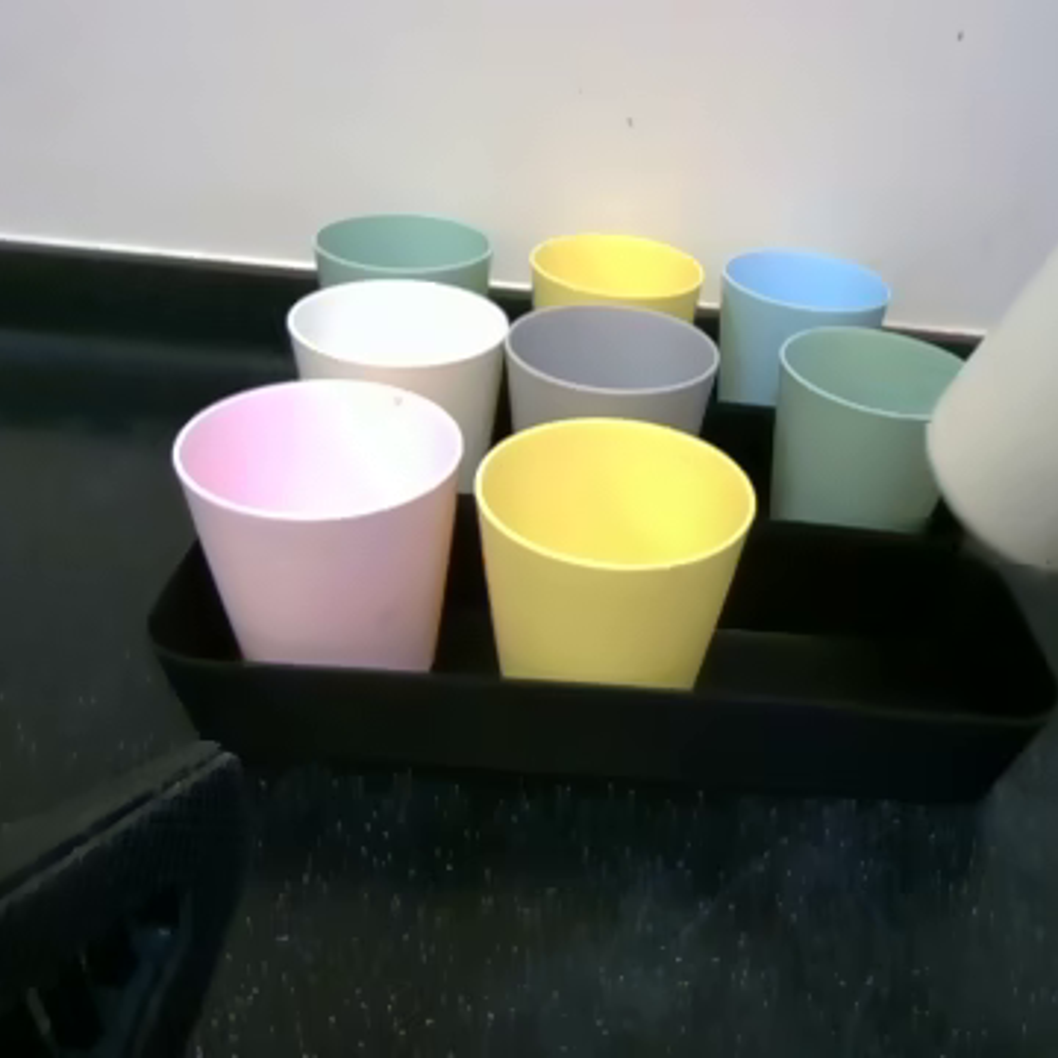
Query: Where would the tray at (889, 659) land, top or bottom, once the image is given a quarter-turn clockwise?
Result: bottom
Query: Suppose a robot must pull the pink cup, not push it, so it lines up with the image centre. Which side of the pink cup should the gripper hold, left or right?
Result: right
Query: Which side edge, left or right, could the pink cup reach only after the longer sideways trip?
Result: right
